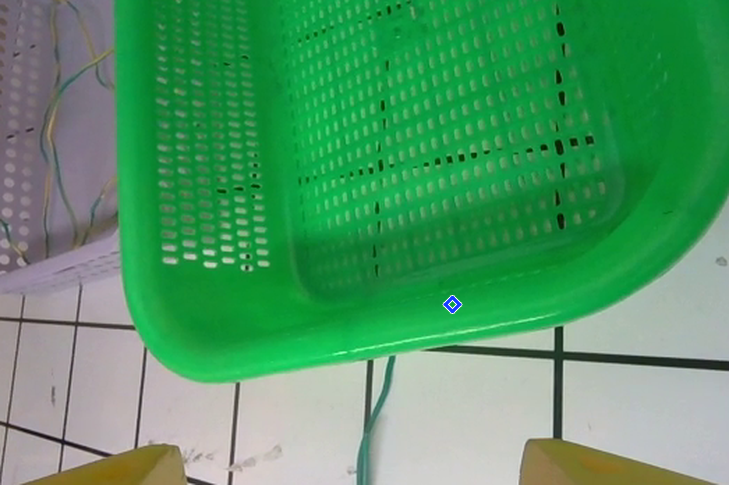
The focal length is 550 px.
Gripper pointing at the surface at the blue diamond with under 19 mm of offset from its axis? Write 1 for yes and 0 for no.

0

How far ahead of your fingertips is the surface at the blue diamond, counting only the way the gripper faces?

88 mm.

